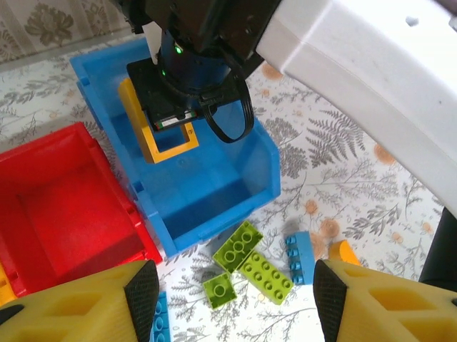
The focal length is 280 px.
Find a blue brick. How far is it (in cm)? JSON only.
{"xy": [297, 254], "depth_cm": 34.7}
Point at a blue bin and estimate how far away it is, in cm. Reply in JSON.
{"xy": [246, 187], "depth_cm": 39.4}
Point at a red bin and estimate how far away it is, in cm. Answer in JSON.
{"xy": [64, 214], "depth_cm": 34.3}
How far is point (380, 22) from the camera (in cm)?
10.3
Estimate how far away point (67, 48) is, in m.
0.437
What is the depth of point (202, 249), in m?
0.356
